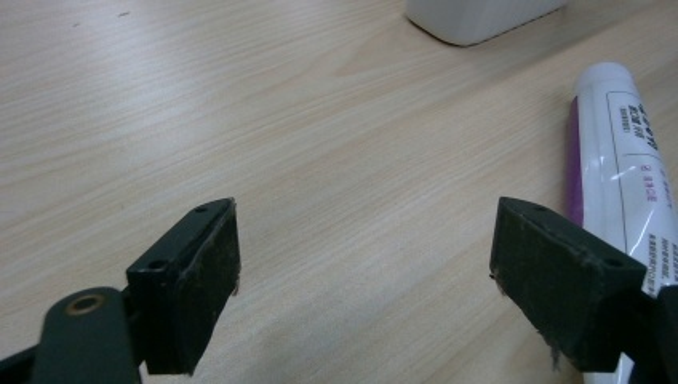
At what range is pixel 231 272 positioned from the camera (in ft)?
0.292

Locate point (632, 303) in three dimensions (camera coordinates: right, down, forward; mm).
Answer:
(53, 20, 61)

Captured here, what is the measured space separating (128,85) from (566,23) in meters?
0.321

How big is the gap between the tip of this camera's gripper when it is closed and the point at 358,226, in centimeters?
3.7

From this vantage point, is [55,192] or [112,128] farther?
[112,128]

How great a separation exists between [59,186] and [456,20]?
24.4 cm

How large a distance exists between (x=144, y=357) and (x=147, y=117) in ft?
0.505

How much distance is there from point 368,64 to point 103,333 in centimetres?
20.9

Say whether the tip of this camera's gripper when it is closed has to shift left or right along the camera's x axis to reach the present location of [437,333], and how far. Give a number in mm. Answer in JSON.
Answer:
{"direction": "right", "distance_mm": 24}

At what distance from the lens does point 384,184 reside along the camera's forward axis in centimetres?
16.3

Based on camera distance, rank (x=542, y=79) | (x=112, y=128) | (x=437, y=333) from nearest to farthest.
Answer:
(x=437, y=333) → (x=112, y=128) → (x=542, y=79)

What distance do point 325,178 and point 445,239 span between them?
6.0cm

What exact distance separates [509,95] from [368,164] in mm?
110

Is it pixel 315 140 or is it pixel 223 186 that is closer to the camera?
pixel 223 186

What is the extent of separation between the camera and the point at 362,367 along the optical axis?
11.3 cm

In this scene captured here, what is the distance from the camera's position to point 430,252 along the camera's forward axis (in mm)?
142

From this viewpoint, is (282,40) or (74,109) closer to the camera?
(74,109)

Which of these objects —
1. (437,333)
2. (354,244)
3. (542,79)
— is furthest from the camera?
(542,79)

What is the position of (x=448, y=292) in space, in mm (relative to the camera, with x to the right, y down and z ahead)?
(42, 38, 132)

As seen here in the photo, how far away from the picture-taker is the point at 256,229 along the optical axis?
145 mm

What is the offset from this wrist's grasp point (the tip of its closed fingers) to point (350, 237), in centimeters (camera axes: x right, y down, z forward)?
(-0.5, 1.3, 3.2)

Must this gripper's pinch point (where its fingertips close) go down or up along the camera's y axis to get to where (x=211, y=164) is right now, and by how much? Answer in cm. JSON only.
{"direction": "up", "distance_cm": 2.0}

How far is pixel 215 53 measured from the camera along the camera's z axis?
0.226 meters

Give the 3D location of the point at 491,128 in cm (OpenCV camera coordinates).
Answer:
(8.6, -3.5, 19.3)

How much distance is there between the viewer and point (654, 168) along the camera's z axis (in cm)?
14.0

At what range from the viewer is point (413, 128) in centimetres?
18.9

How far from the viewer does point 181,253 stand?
6.7 cm
